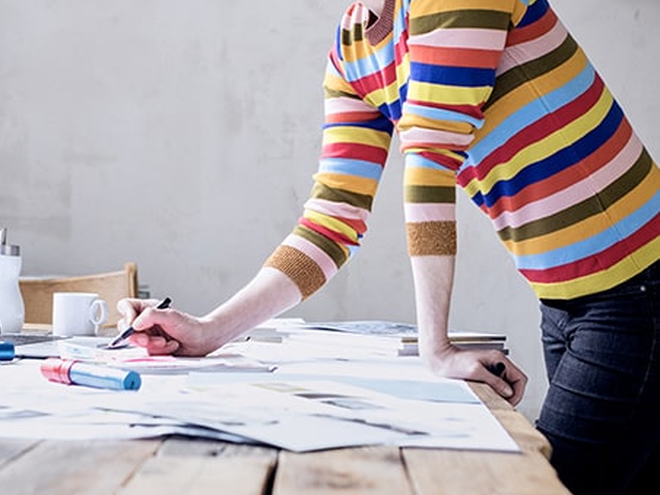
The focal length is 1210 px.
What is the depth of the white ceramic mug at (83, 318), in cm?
194.5
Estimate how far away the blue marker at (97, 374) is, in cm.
127.5
